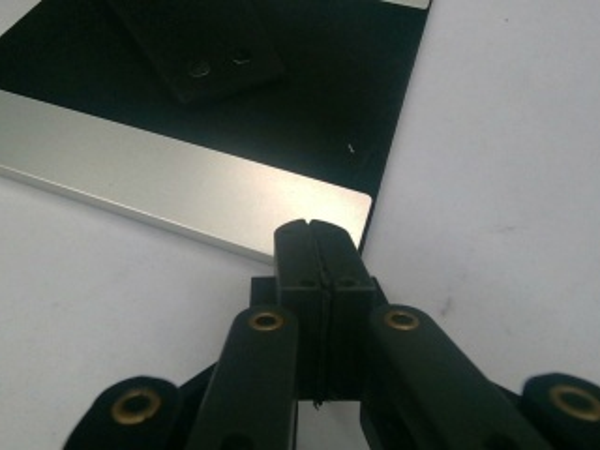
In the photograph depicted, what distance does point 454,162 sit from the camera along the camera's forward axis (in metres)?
0.139

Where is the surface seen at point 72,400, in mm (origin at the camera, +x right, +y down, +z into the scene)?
(-55, 42, 95)

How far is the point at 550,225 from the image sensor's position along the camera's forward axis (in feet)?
0.420

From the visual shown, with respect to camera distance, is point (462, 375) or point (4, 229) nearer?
point (462, 375)

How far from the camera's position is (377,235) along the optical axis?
123 mm

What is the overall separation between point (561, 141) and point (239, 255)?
0.118m

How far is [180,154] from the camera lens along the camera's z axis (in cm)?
13.4

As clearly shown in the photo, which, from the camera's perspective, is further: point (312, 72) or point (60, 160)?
point (312, 72)

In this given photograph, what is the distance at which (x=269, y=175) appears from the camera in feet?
0.428

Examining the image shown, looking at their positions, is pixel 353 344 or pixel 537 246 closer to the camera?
pixel 353 344

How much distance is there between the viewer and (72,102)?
0.467 feet

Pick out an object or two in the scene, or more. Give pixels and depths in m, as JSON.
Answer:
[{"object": "silver strip", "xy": [132, 177], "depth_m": 0.129}, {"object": "black field", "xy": [319, 85], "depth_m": 0.150}]

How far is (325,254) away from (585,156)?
11.3cm

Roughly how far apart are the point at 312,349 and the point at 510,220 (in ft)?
0.281

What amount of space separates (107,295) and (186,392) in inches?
2.46

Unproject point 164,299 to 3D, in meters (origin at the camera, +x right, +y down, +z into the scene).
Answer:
(-0.037, 0.020, 0.109)

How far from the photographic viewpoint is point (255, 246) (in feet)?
0.385

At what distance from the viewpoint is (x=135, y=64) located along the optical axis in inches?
5.97
